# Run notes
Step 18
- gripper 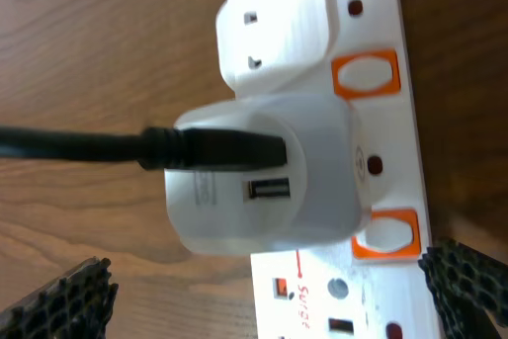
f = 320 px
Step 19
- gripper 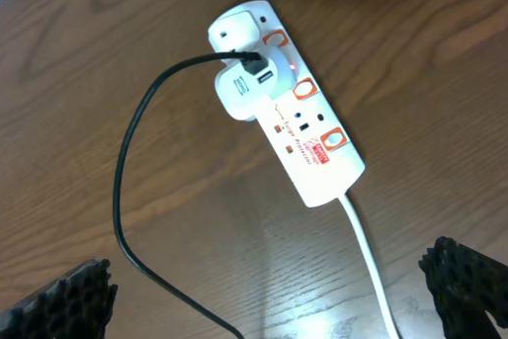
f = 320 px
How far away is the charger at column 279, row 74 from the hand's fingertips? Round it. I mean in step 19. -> 20 centimeters from the fingertips.
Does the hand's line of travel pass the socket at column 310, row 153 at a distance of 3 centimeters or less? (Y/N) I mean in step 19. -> N.
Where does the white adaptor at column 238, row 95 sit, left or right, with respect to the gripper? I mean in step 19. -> Left!
